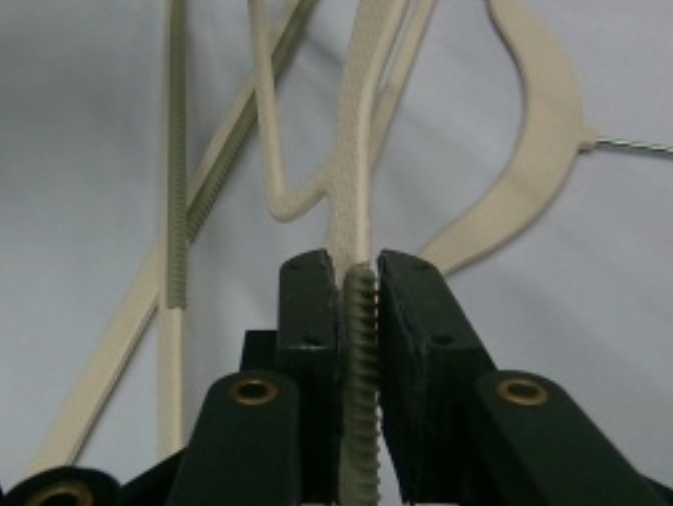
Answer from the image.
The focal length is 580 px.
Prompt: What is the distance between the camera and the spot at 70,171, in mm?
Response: 217 mm

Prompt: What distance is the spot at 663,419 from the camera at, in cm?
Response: 15.4 cm

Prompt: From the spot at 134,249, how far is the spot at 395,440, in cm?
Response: 13.9 cm

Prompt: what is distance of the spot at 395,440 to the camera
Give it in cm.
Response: 8.5 cm

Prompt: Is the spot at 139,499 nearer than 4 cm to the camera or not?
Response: nope

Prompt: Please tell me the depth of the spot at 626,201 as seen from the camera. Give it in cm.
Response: 18.9 cm

